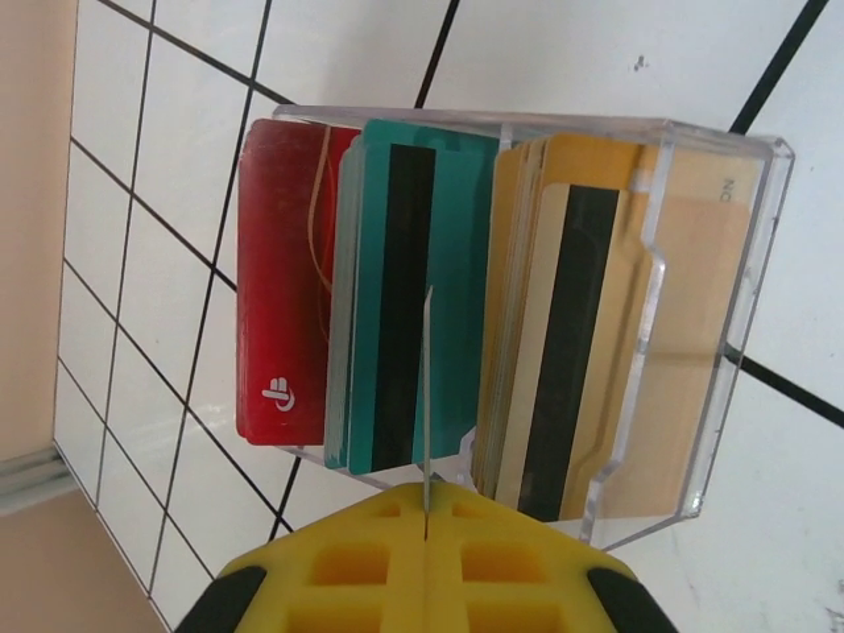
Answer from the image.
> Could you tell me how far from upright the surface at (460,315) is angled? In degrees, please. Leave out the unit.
49
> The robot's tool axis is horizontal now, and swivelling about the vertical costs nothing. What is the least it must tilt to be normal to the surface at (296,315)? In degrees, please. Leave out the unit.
56
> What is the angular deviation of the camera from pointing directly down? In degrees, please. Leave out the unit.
39
